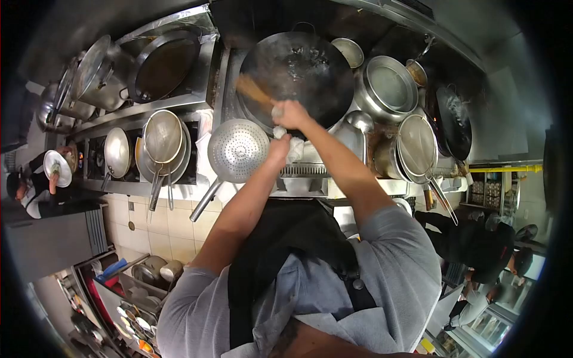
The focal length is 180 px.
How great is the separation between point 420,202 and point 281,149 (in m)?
1.800

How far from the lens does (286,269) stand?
0.265 m

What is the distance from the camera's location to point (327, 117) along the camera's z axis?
2.169ft

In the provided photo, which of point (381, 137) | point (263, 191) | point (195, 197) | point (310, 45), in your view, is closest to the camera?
point (263, 191)

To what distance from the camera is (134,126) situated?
0.733 meters

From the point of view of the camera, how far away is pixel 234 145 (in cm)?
77.3

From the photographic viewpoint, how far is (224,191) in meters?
0.730

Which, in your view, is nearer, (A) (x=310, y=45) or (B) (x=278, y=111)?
(B) (x=278, y=111)

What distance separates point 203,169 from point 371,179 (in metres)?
0.664

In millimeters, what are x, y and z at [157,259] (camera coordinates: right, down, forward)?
(-1237, 901, 1407)

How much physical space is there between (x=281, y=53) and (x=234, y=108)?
1.132ft

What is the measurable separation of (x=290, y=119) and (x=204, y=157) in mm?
426

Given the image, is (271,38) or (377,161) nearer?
(271,38)

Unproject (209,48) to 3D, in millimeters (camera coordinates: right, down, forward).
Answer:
(-337, -599, 701)

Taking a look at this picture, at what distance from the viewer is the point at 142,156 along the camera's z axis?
0.717 metres

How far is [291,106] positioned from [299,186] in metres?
0.352

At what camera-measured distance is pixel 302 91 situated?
725 millimetres

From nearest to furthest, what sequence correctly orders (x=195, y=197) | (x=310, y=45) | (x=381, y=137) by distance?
(x=310, y=45), (x=381, y=137), (x=195, y=197)

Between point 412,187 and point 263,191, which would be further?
point 412,187

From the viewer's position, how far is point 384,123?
78.5 cm

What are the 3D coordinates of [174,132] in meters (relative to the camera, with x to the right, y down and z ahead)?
(-0.479, -0.179, 0.734)

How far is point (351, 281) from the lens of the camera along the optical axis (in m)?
0.187

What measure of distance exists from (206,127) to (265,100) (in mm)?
331
